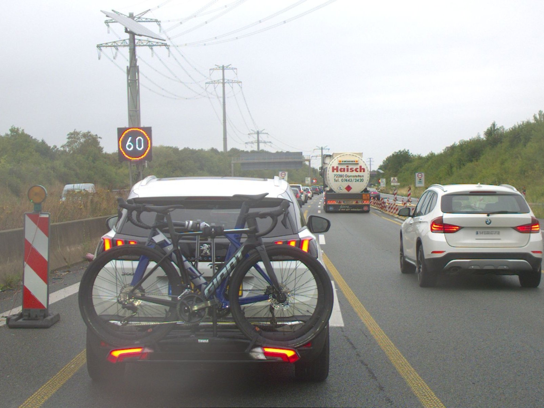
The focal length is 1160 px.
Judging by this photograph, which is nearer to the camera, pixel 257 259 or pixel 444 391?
pixel 257 259

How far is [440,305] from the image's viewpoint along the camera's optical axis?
15023 mm

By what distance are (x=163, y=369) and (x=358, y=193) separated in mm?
57409

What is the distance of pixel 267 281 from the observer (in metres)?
8.07

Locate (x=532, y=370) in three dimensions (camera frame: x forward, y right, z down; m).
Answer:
(9.78, 2.18, 1.38)

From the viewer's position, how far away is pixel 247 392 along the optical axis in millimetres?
7791

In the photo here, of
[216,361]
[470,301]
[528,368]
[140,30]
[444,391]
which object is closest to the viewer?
[216,361]

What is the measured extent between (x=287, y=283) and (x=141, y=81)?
31.0m

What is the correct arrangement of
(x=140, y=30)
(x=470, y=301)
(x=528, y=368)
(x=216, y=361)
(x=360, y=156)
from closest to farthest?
(x=216, y=361) < (x=528, y=368) < (x=470, y=301) < (x=140, y=30) < (x=360, y=156)

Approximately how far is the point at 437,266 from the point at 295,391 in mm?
9403

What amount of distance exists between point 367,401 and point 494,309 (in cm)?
620

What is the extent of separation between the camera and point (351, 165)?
64.5 meters

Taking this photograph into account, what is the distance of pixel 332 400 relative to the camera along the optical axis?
7942 mm

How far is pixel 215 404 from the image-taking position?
764 centimetres

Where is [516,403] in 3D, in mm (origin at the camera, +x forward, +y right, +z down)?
(8128, 1705, 1376)

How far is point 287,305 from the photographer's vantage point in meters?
7.50

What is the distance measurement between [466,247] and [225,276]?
8807 mm

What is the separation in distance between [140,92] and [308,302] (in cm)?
3101

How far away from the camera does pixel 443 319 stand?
13.2m

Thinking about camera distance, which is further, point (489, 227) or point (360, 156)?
point (360, 156)

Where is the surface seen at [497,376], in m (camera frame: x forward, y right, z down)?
(9.23, 1.78, 1.36)

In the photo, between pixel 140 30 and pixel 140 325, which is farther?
pixel 140 30

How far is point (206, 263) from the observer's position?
25.7ft
